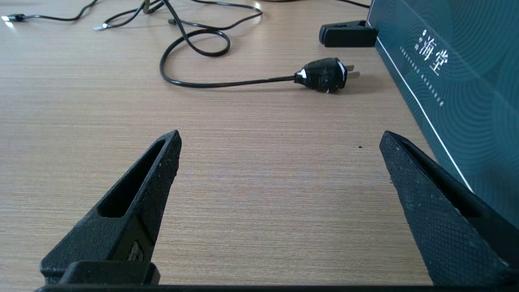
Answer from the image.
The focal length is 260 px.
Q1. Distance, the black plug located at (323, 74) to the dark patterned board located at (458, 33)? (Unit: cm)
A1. ~9.4 cm.

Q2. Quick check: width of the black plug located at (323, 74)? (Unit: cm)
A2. ~2.9 cm.

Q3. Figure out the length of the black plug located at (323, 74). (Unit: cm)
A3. ~5.8 cm.

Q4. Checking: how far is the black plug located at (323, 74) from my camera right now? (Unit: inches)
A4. ~8.8 in.

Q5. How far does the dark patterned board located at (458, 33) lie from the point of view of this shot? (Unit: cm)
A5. ~16.2 cm.

